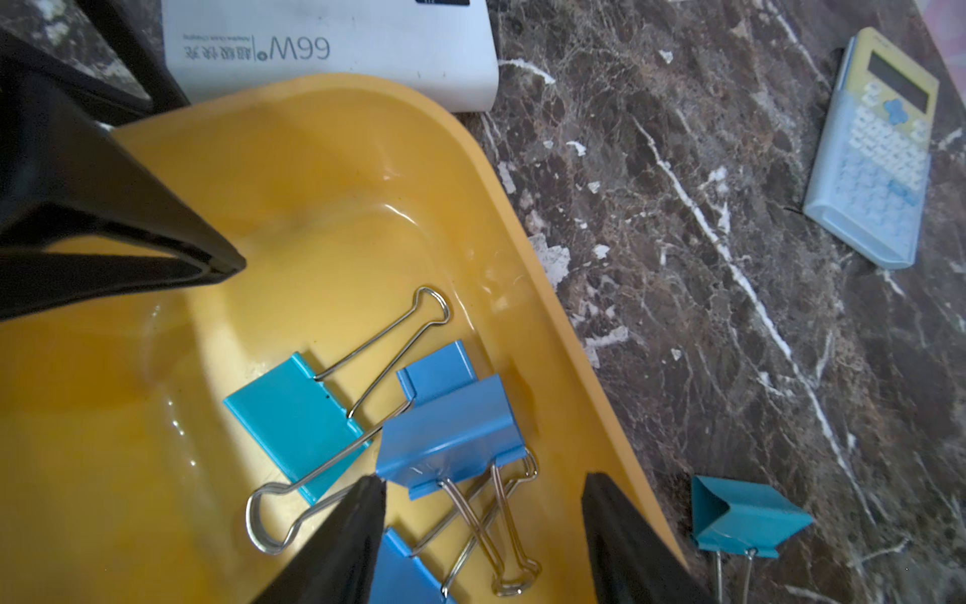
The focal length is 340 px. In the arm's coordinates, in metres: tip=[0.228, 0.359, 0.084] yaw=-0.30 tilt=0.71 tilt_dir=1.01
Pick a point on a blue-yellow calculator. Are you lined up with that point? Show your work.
Blue-yellow calculator: at (878, 156)
Going straight down, the gripper lands at: (460, 465)
Offset right in the picture ≈ 0.294 m
Offset up in the picture ≈ 0.175 m
Picture right, in the arm's axes = (cos(yaw), sin(yaw)) = (cos(-0.30), sin(-0.30)) = (0.955, -0.296)
Picture up, in the arm's axes = (-sin(yaw), cos(yaw)) = (0.296, 0.955)
Move = offset right × picture right + offset up × picture up = 0.294 × (0.955, -0.296) + 0.175 × (0.296, 0.955) = (0.333, 0.080) m
Target = tip + move = (0.228, 0.359) + (0.333, 0.080) = (0.561, 0.439) m
Distance to move = √(0.333² + 0.080²) = 0.342 m
Lined up (within 0.02 m)? 0.342 ≥ 0.02, so no
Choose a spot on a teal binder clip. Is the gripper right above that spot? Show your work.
Teal binder clip: at (296, 413)
Going straight down, the gripper lands at: (460, 465)
Offset right in the picture ≈ -0.066 m
Offset up in the picture ≈ 0.017 m
Picture right, in the arm's axes = (cos(yaw), sin(yaw)) = (cos(-0.30), sin(-0.30)) = (0.955, -0.296)
Picture up, in the arm's axes = (-sin(yaw), cos(yaw)) = (0.296, 0.955)
Move = offset right × picture right + offset up × picture up = -0.066 × (0.955, -0.296) + 0.017 × (0.296, 0.955) = (-0.058, 0.036) m
Target = tip + move = (0.228, 0.359) + (-0.058, 0.036) = (0.170, 0.395) m
Distance to move = √((-0.058)² + 0.036²) = 0.068 m
Lined up (within 0.02 m)? 0.068 ≥ 0.02, so no
